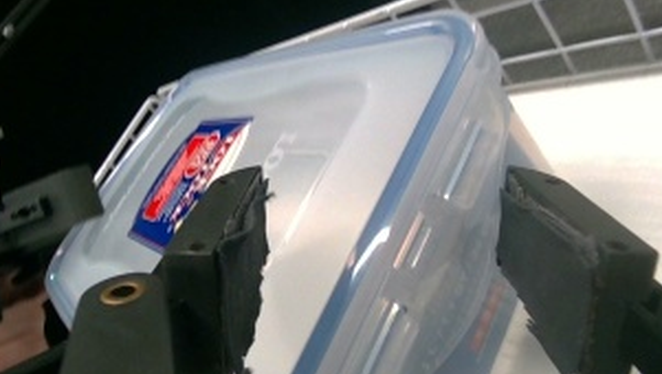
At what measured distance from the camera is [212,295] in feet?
0.243

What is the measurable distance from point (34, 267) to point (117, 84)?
0.904m

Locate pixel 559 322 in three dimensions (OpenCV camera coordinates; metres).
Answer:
(0.038, 0.022, 0.078)

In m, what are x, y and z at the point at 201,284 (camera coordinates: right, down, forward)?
(-0.020, 0.015, 0.073)

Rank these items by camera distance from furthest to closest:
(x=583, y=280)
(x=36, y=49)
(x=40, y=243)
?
(x=36, y=49) → (x=40, y=243) → (x=583, y=280)

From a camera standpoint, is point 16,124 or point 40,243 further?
point 16,124

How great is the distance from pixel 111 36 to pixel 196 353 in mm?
1113

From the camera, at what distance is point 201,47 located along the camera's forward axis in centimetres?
112.6

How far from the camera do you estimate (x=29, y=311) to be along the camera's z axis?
24.5cm

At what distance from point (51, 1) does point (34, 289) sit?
92.7 cm

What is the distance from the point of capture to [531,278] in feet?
0.285

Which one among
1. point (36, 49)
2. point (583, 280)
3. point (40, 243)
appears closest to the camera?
point (583, 280)

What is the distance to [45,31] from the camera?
97.2 cm

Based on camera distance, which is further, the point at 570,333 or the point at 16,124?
the point at 16,124

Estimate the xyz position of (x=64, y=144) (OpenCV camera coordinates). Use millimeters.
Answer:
(-571, -93, 1036)

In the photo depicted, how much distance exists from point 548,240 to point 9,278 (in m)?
0.262

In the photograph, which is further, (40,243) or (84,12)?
(84,12)

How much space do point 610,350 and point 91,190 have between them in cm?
20.6

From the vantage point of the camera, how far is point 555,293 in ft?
0.259

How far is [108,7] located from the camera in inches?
40.04

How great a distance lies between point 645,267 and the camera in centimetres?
6.6

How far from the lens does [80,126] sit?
104.1 centimetres
